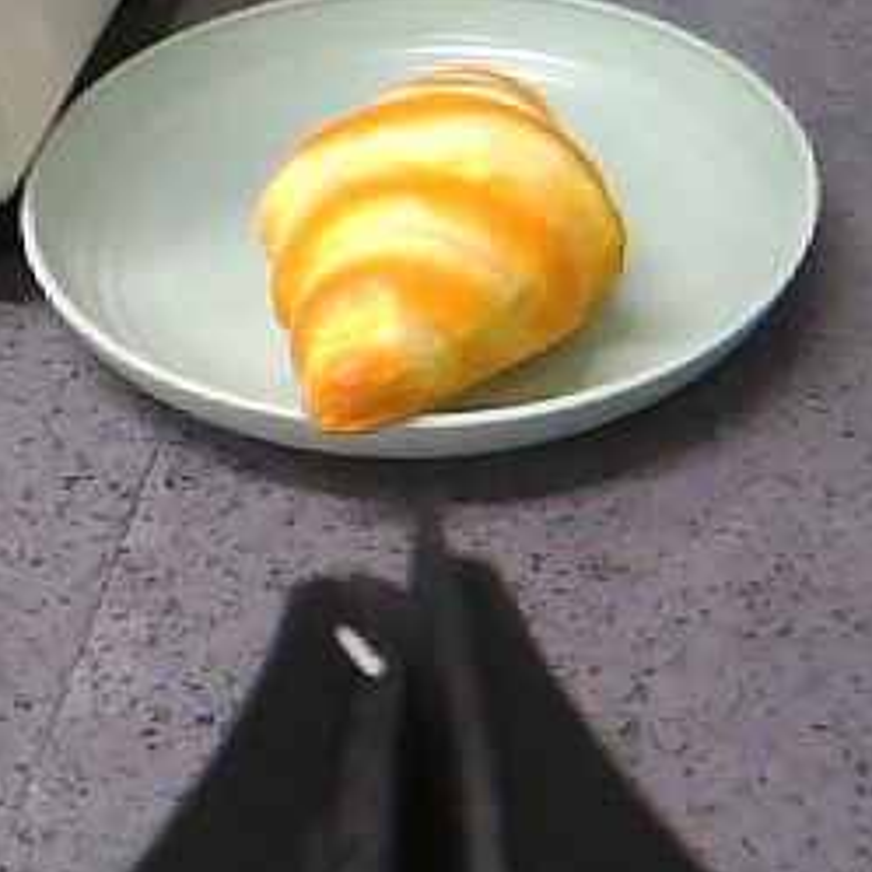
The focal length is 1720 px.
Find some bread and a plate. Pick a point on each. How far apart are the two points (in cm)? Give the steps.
Bread: pixel (443, 236), depth ≈ 35.5 cm
Plate: pixel (148, 176), depth ≈ 46.0 cm
Difference in the image plane ≈ 7.6 cm
Depth difference = 46.0 − 35.5 = 10.5 cm
Distance = √(difference in the image plane² + depth difference²) = √(7.6² + 10.5²) = 13.0 cm
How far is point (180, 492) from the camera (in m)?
0.377
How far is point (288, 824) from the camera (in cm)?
8.2
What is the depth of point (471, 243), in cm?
35.6
